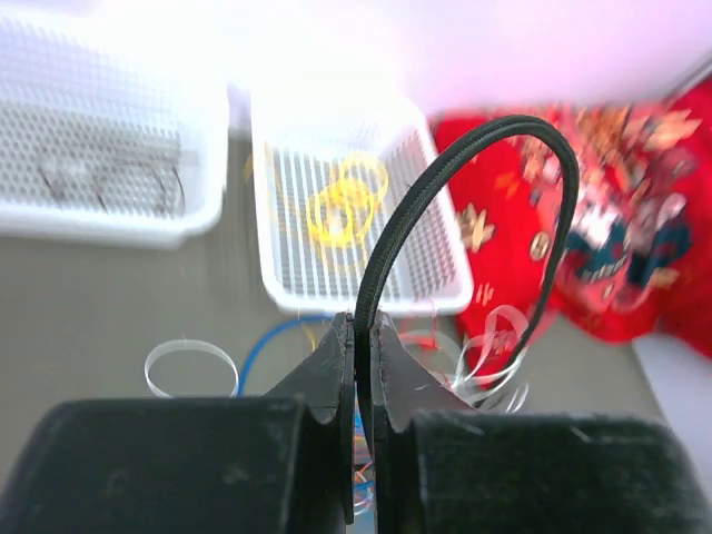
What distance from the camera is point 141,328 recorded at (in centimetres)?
47.2

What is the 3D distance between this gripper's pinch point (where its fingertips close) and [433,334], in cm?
48.7

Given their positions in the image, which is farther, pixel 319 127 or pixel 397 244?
pixel 319 127

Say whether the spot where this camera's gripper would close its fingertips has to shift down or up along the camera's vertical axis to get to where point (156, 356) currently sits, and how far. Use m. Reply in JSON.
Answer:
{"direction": "down", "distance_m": 0.076}

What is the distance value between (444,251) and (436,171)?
1.560ft

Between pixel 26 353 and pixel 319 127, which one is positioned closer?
pixel 26 353

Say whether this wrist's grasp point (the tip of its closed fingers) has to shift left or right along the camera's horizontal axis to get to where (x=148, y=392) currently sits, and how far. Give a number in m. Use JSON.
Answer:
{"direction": "left", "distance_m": 0.221}

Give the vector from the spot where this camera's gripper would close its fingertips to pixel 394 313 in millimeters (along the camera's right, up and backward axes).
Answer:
(36, -32, -341)

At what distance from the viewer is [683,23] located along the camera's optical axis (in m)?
0.654

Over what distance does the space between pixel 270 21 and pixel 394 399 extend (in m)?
0.593

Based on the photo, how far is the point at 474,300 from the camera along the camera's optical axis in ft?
1.999

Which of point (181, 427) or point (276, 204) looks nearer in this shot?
point (181, 427)

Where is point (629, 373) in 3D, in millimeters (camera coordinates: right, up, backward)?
(461, -182, -741)

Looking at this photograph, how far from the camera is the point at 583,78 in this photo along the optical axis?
0.718 meters

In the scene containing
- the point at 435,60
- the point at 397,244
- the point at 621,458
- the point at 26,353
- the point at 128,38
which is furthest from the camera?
the point at 435,60

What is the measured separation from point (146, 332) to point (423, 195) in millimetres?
445

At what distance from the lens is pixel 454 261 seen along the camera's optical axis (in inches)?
22.38

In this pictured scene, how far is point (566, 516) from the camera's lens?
29mm

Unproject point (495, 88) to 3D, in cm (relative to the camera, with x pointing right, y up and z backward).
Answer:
(21.9, 29.4, -70.8)

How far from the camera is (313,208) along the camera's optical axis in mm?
634

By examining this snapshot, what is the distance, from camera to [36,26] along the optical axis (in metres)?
0.487

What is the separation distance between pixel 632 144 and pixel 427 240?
1.245 feet

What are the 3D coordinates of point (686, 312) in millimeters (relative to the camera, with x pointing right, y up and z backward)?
(509, -69, -672)

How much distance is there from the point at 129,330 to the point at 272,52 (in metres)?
0.403

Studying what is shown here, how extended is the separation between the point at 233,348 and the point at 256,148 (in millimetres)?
238

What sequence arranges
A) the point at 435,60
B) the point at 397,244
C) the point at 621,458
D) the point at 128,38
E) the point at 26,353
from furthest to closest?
the point at 435,60 → the point at 128,38 → the point at 26,353 → the point at 397,244 → the point at 621,458

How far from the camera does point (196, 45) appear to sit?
22.10 inches
